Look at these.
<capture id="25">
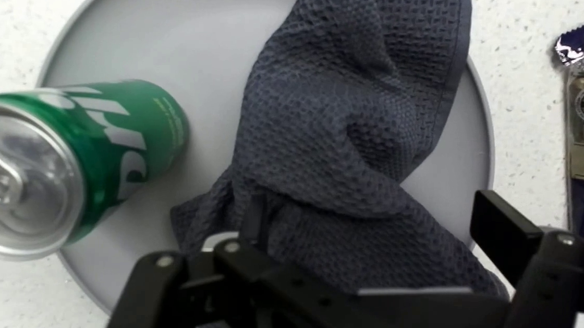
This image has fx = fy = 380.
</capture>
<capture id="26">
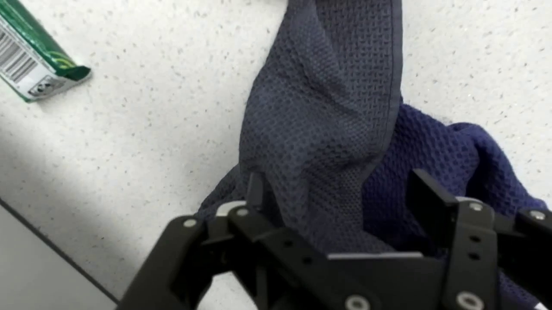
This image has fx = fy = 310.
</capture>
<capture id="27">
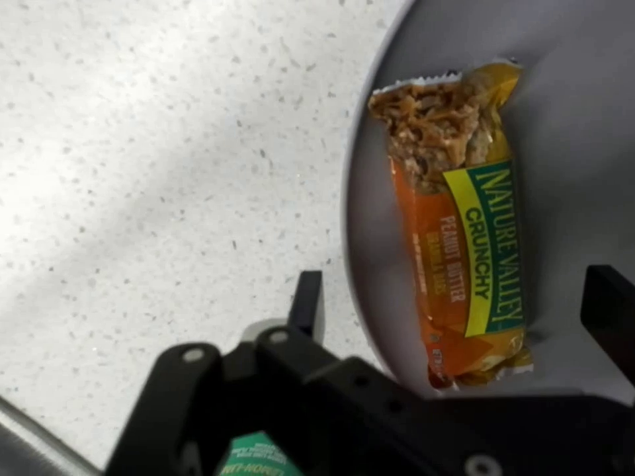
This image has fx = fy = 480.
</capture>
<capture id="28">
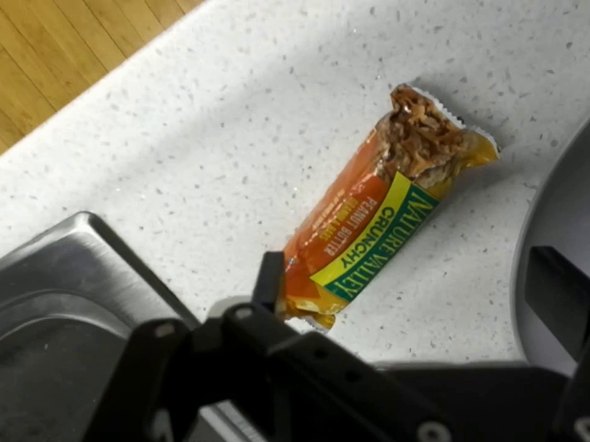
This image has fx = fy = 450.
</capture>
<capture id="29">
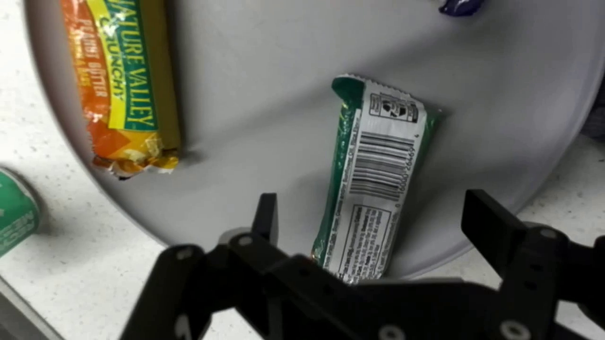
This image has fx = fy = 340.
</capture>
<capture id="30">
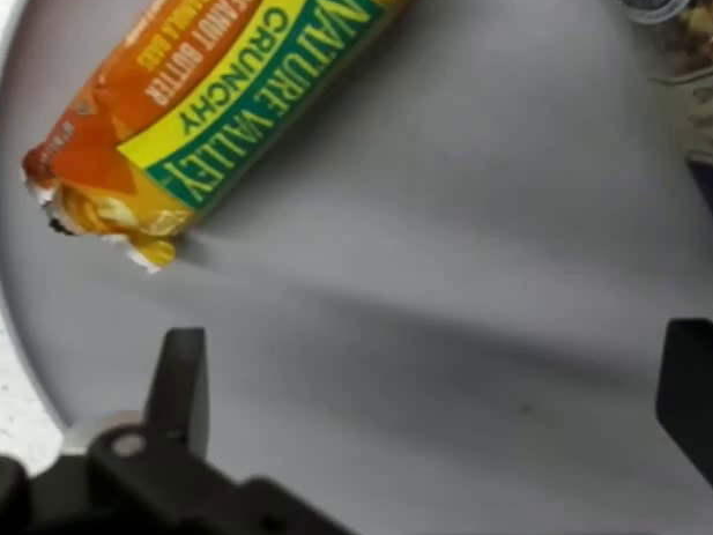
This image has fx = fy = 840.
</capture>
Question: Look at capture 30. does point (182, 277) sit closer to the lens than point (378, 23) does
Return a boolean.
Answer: false

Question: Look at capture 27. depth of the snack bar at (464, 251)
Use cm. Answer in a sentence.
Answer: The estimated depth of the snack bar at (464, 251) from the camera is 16.9cm.

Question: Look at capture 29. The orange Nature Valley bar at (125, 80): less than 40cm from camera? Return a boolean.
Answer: true

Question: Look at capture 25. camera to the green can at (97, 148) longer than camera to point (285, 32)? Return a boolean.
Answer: false

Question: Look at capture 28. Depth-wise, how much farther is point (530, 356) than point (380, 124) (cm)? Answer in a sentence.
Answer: Seen from the camera, point (530, 356) lies further off than point (380, 124) by about 3.5cm.

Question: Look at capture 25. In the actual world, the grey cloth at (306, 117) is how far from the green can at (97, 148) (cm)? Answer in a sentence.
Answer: The vector from the grey cloth at (306, 117) to the green can at (97, 148) has a length of 9.2cm.

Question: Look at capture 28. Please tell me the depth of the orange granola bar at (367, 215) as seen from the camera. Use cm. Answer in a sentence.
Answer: Seen from the camera, the orange granola bar at (367, 215) lies at a depth of 19.5cm.

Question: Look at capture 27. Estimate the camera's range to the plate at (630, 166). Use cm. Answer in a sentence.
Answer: The plate at (630, 166) has a depth from the camera of 17.9cm.

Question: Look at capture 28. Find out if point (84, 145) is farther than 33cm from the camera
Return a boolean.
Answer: false

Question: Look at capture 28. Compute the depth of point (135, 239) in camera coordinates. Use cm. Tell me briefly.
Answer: The depth at point (135, 239) is 24.2cm.

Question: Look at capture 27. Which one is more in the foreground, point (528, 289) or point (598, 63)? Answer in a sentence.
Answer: Measured from the camera, the closer of point (528, 289) and point (598, 63) is point (598, 63).

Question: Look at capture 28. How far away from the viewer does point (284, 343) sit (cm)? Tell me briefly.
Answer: From the lens, point (284, 343) is about 9.8cm away.

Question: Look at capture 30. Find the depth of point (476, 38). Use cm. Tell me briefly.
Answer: Point (476, 38) lies at roughly 19.8cm from the camera.

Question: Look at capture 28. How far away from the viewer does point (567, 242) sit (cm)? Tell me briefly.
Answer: The estimated depth of point (567, 242) from the camera is 21.0cm.

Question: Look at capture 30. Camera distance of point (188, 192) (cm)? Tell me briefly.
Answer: Measured from the camera, point (188, 192) is 19.6cm away.

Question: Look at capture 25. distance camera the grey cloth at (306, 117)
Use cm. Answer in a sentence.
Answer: The camera sees the grey cloth at (306, 117) at a depth of 18.4cm.

